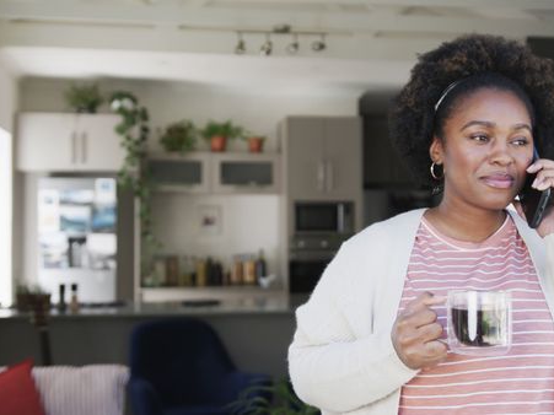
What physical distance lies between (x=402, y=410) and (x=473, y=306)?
20 cm

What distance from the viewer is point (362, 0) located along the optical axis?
5153 millimetres

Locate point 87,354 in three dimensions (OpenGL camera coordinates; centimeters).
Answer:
(-113, -88, -509)

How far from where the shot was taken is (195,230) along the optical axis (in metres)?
7.90

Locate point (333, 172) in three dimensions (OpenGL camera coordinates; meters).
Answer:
(0.50, 0.31, -7.51)

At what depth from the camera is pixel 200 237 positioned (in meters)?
7.92

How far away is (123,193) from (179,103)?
3.45ft

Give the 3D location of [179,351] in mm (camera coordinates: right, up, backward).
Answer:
(-538, -800, -4708)

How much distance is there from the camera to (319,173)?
24.5 feet

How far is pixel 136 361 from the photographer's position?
4539 mm

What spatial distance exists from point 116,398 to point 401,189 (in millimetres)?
5033

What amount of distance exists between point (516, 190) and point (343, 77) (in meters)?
5.71

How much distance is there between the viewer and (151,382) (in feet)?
15.0

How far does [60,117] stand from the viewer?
23.1ft

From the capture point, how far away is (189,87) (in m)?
7.57

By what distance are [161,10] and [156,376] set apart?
2.33 m

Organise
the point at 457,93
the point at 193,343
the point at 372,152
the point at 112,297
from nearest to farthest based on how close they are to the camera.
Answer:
1. the point at 457,93
2. the point at 193,343
3. the point at 112,297
4. the point at 372,152

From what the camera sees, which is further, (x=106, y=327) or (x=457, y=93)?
(x=106, y=327)

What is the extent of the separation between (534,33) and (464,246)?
193 inches

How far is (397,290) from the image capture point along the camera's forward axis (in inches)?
51.7

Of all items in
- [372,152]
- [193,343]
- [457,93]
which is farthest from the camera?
[372,152]

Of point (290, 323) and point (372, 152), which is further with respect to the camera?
point (372, 152)

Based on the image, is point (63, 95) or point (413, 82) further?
point (63, 95)
